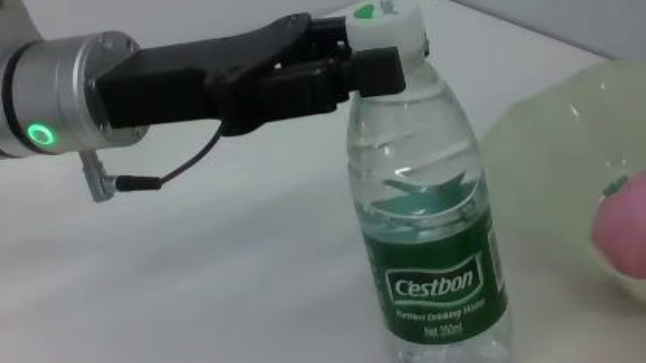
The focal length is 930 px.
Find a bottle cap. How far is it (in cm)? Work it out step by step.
Pixel: (383, 22)
Opposite edges: (347, 35), (422, 17)
Span in pixels = √((422 − 347)² + (35 − 17)²) = 77 px
Physical span ≈ 3.1 cm
Distance from the camera = focal length × physical span / span in pixels = 930 × 3.1 / 77 = 37.4 cm
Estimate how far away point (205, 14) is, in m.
0.925
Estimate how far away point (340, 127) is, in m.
0.721
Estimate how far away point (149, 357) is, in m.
0.523
